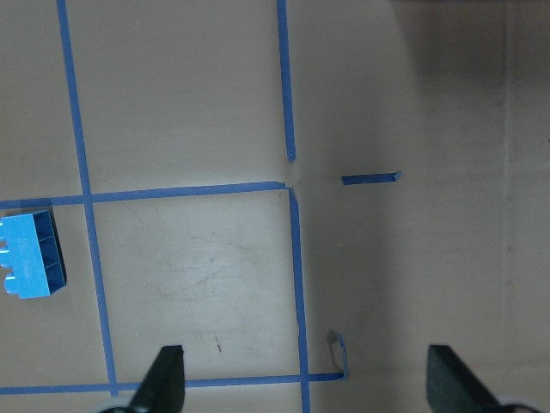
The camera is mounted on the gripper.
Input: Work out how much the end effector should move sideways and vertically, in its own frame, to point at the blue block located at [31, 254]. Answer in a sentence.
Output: It's 28.6cm left and 2.5cm down in the gripper's frame.
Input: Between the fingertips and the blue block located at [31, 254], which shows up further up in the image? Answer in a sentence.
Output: The blue block located at [31, 254] is further up in the image.
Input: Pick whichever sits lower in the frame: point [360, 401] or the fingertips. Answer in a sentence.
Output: In the frame, point [360, 401] appears lower than the fingertips.
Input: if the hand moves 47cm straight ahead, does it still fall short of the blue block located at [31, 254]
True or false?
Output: false
